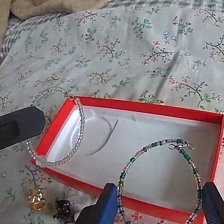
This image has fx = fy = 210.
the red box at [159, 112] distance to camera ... 7.6 in
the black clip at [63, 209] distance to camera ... 7.7 in
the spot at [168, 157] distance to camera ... 6.6 in
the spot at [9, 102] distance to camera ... 15.1 in
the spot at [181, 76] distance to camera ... 11.5 in
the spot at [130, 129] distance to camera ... 8.2 in
